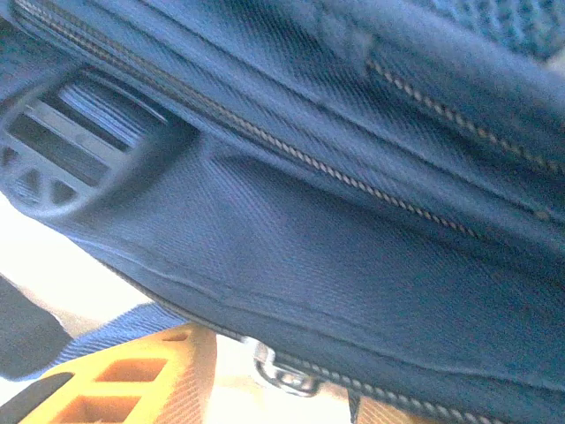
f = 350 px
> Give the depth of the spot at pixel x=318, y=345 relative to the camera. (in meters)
Its depth is about 0.066 m.
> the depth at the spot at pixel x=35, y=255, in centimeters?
Depth: 13.4 cm.
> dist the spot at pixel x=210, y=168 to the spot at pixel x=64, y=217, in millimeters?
35 mm
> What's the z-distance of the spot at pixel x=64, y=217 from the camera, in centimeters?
About 7.9 cm from the camera.
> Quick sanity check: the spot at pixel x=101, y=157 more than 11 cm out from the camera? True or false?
False
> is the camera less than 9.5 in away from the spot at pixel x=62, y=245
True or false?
True
